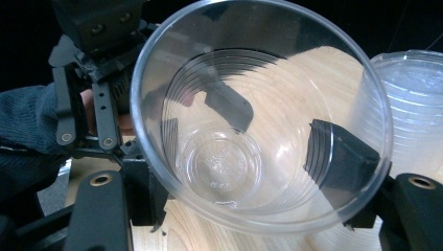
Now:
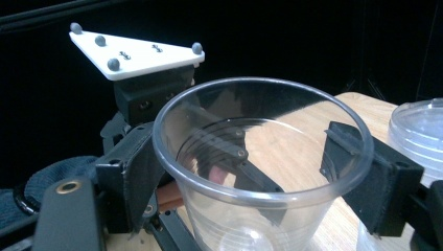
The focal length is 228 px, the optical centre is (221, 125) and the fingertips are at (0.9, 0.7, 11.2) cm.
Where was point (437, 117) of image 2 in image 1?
[408, 69]
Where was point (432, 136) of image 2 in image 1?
[401, 86]
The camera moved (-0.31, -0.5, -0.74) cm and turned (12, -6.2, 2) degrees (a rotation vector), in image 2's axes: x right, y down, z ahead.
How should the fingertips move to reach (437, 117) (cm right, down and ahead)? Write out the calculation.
Match in image 1: (408, 69)
Lens distortion: small
Without the rotation = (408, 69) rotated by (-12, 6.2, -2) degrees = (444, 107)
Parallax in y = 107 - 117 = -10 px
Pixels from centre = 107 - 125 = -18 px
Depth = (focal length * move down - pixels from centre * move ahead) / parallax = (228 * (-0.5) - (-18) * (-0.74)) / (-10) = (-114 - 13.32) / (-10) = -127.32 / (-10) = 12.7 cm
Right of the camera ≈ 12.2 cm
Down from the camera ≈ -0.4 cm
Offset = (right, down, depth) - fingertips = (12.2, -0.4, 12.7) - (0.9, 0.7, 11.2) = (11.3, -1.1, 1.5) cm
Between the fingers? no
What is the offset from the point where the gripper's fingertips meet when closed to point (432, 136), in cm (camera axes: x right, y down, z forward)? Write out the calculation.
Match in image 1: (401, 86)
Lens distortion: small
Without the rotation = (401, 86) rotated by (-12, 6.2, -2) degrees = (440, 126)
Parallax in y = 126 - 136 = -10 px
Pixels from centre = 126 - 125 = 1 px
Depth = (focal length * move down - pixels from centre * move ahead) / parallax = (228 * (-0.5) - 1 * (-0.74)) / (-10) = (-114 - (-0.74)) / (-10) = -113.26 / (-10) = 11.3 cm
Right of the camera ≈ 10.6 cm
Down from the camera ≈ 0.6 cm
Offset = (right, down, depth) - fingertips = (10.6, 0.6, 11.3) - (0.9, 0.7, 11.2) = (9.7, -0.1, 0.1) cm
Between the fingers? no
